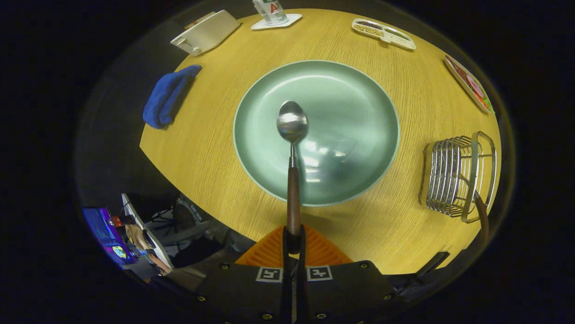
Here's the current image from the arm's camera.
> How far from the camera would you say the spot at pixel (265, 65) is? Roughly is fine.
Roughly 9 in from the viewpoint.
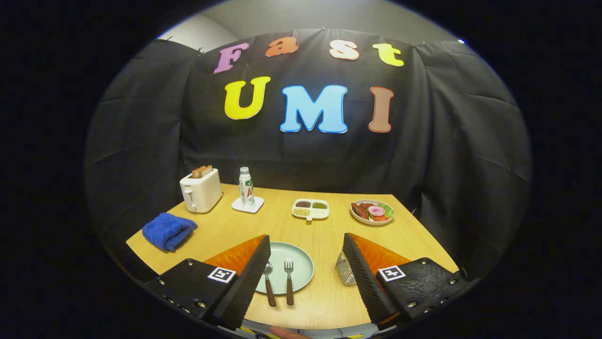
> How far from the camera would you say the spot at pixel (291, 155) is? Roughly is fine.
Roughly 33 in from the viewpoint.
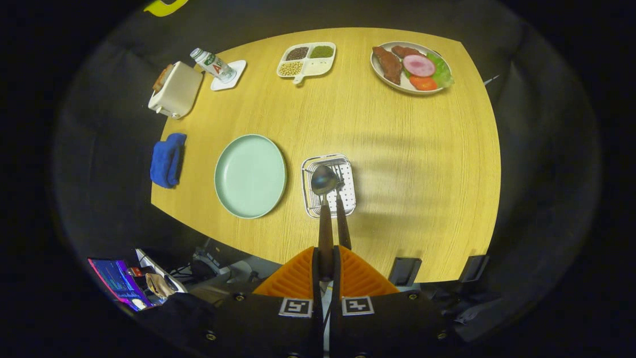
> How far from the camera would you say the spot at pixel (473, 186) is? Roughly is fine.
Roughly 11 in from the viewpoint.
